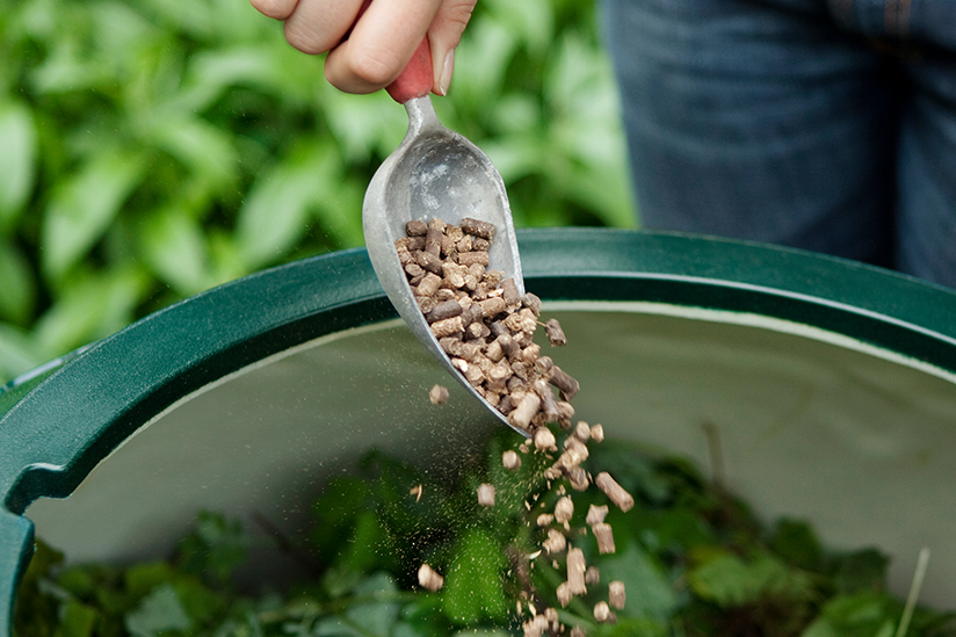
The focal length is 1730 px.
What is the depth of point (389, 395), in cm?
80.4
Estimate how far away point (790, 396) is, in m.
0.921
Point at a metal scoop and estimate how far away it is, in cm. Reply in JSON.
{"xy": [433, 194], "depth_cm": 80.6}
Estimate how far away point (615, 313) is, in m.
0.887
